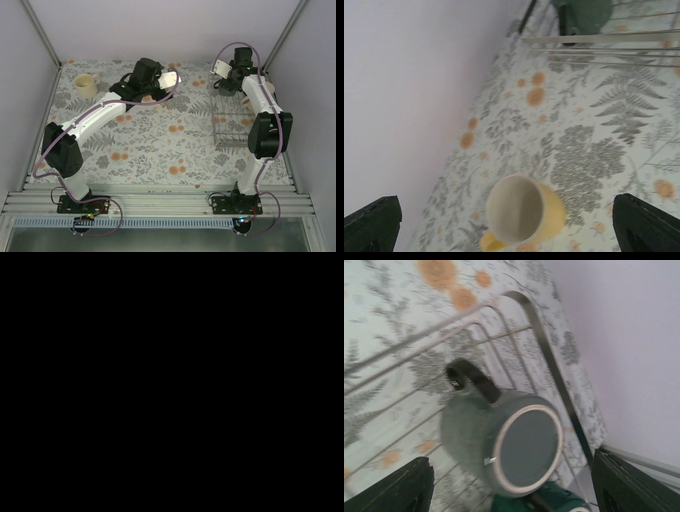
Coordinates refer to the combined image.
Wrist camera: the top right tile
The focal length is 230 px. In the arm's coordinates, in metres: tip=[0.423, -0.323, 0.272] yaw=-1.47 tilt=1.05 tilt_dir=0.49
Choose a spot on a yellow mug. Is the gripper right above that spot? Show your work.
Yellow mug: at (526, 209)
Spot straight below the gripper: (620, 234)
Offset right in the picture ≈ -0.117 m
Offset up in the picture ≈ 0.037 m
Picture right, in the arm's axes = (cos(yaw), sin(yaw)) = (cos(-1.47), sin(-1.47)) = (0.101, -0.995)
Picture up, in the arm's axes = (-sin(yaw), cos(yaw)) = (0.995, 0.101)
Move = offset right · picture right + offset up · picture up = -0.117 · (0.101, -0.995) + 0.037 · (0.995, 0.101) = (0.025, 0.120) m
New position = tip + move = (0.423, -0.323) + (0.025, 0.120) = (0.448, -0.203) m
Distance to move = √(0.025² + 0.120²) = 0.123 m
Lined up (within 0.02 m)? 0.123 ≥ 0.02, so no
